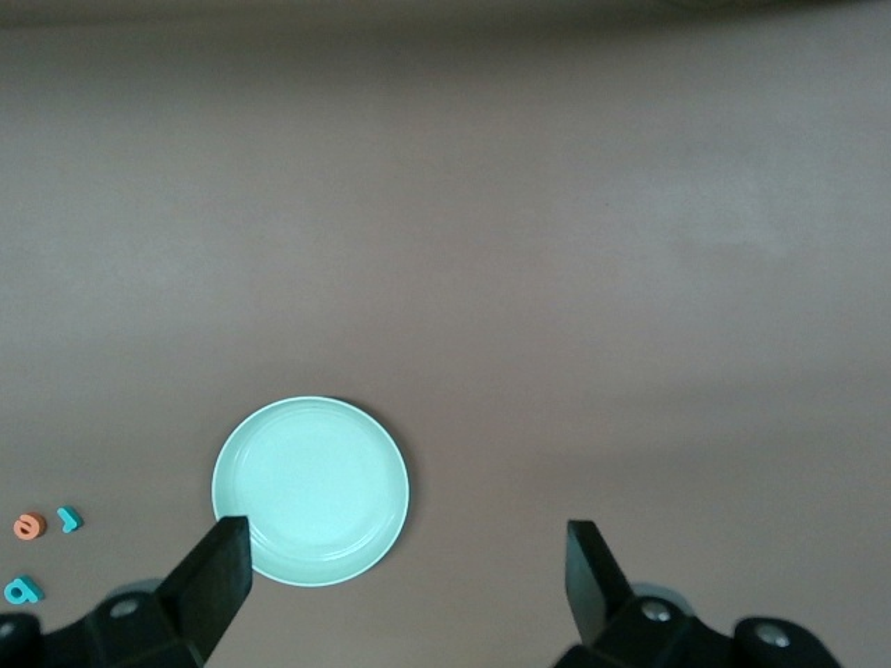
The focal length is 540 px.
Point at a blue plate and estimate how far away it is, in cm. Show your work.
Position in the image: (313, 472)
Endpoints: (256, 413), (369, 567)
Size in the image = sqrt((369 - 256)^2 + (567 - 413)^2) = 191 px
Real size ≈ 19.7 cm
Distance from the camera = focal length * real size / size in the image = 540 * 19.7 / 191 = 55.7 cm
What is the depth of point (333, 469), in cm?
56.6
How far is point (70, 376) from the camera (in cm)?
55.3
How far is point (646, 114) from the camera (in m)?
0.558
